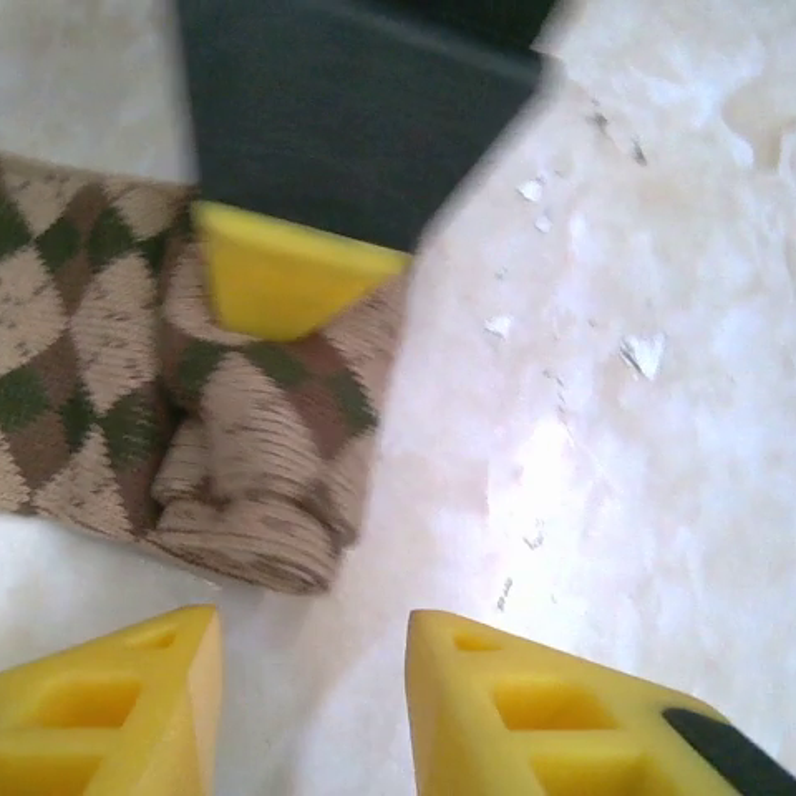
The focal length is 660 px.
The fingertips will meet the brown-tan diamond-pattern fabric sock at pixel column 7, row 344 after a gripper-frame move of 2.6 inches left, 0.9 inches up and 2.4 inches forward.
